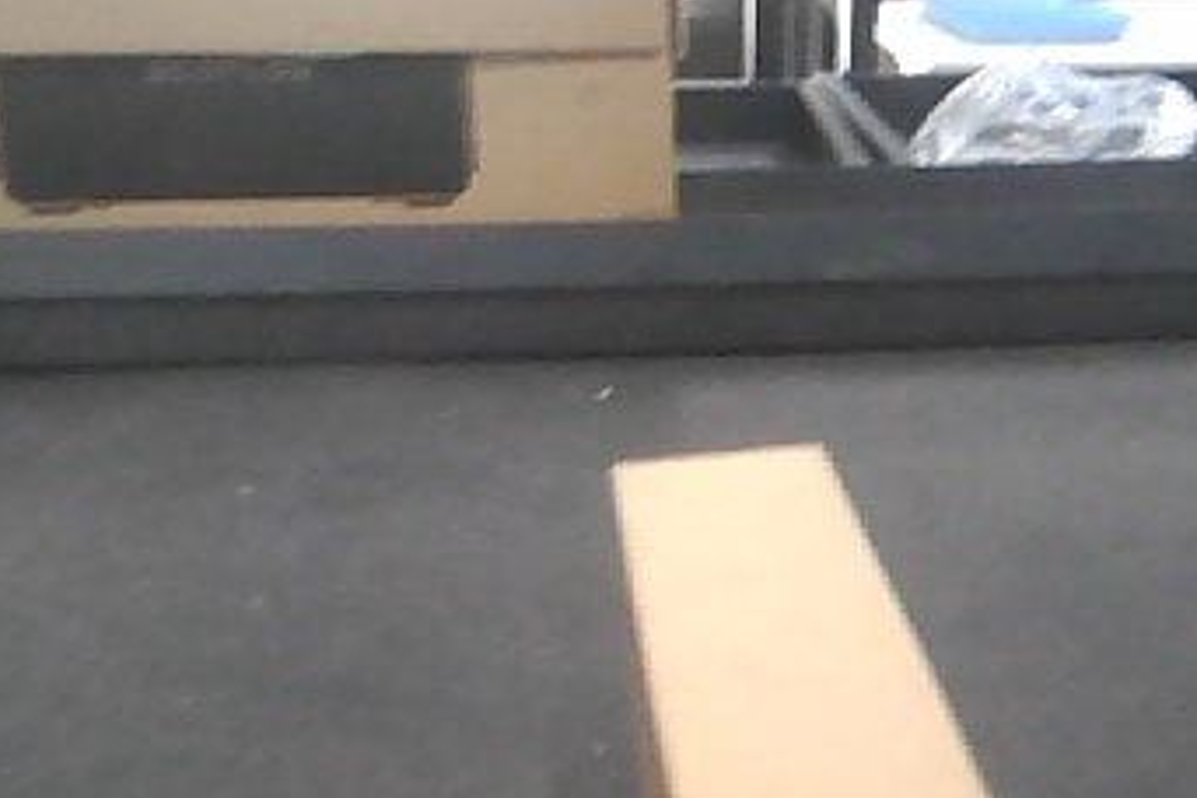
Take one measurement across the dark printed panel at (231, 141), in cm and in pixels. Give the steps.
Real size ~ 7.2 cm
Opposite edges: (231, 57), (231, 197)
Size in the image = 197 - 57 = 140 px
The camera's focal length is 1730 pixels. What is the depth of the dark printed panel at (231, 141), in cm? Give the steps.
Distance from the camera = focal length * real size / size in the image = 1730 * 7.2 / 140 = 89.0 cm
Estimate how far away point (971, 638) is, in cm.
65.0
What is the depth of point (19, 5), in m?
0.871
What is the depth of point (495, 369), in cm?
92.5
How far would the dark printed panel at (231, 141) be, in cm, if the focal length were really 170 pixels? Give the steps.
Distance from the camera = focal length * real size / size in the image = 170 * 7.2 / 140 = 8.7 cm
